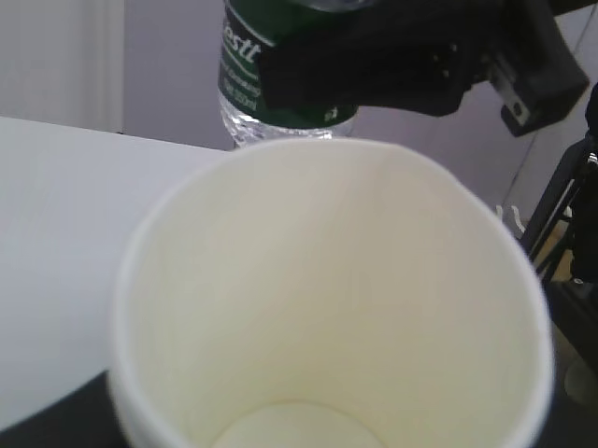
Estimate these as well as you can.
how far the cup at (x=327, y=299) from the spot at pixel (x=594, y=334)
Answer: It comes to 28.4 cm.
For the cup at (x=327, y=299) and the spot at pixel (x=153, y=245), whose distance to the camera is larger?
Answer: The cup at (x=327, y=299) is further away.
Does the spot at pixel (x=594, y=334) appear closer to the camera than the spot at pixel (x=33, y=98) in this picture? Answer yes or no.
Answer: yes
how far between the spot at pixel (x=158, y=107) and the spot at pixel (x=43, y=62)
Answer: Somewhere around 44.5 cm.
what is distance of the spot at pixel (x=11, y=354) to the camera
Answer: It's roughly 25.0 cm from the lens.
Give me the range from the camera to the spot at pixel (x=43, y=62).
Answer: Close to 103.4 cm.
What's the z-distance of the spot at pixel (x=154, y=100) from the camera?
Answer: 144.6 cm.
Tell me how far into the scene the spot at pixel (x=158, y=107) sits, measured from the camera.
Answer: Somewhere near 146.1 cm.
